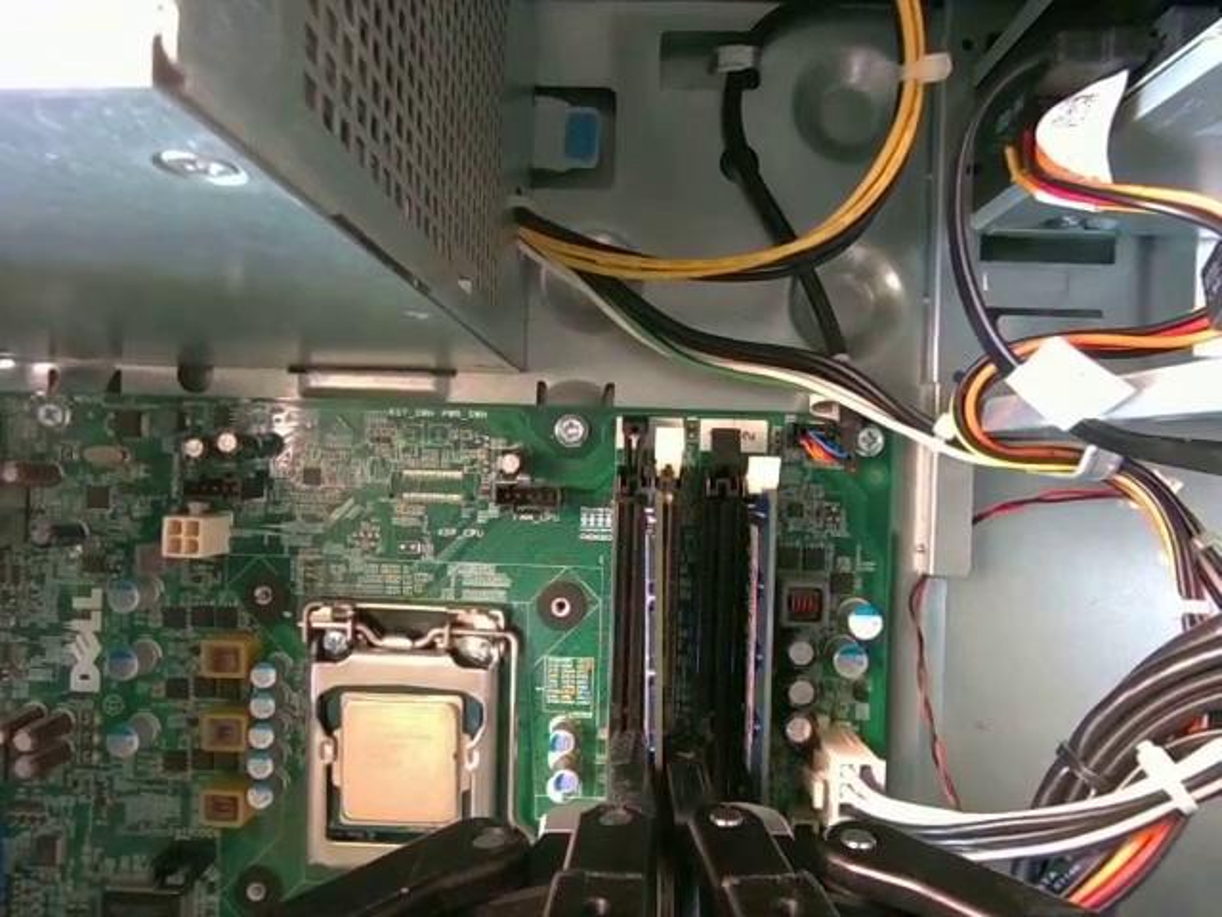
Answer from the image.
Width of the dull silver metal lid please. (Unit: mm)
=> About 32 mm
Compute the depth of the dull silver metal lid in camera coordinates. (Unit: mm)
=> About 182 mm
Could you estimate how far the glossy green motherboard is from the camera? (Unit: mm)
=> About 187 mm
